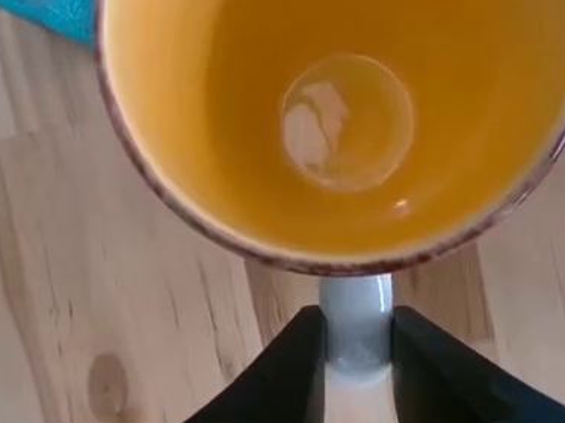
| gripper move toward the pale handle seen at x=355, y=322 | 0.00 meters to the left; 0.01 meters up; 0.01 meters back |
